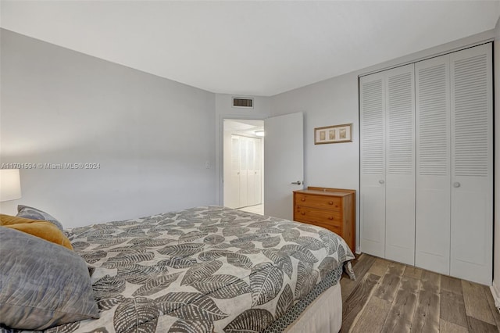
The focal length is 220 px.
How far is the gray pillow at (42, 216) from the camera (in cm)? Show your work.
Opposite edges: (17, 209), (61, 224)
True size ~ 30.2 cm
Apparent size = sqrt((61 - 17)**2 + (224 - 209)**2) = 46 px
Distance = focal length * true size / apparent size = 220 * 30.2 / 46 = 144.4 cm
